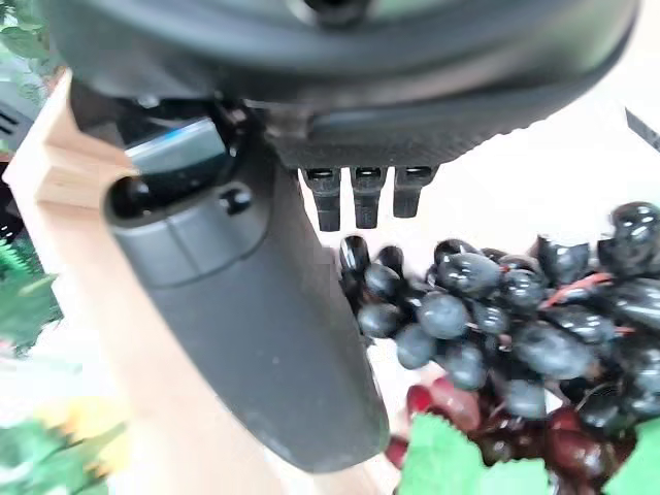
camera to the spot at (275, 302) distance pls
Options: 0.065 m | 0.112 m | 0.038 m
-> 0.065 m
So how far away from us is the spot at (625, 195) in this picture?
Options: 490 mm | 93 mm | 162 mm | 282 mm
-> 162 mm
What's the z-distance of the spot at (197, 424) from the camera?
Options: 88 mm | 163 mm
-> 163 mm
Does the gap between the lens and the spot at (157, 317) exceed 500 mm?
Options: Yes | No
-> No
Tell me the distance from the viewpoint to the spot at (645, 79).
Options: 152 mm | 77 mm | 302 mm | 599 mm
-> 152 mm
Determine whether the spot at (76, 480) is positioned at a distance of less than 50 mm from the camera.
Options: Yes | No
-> No
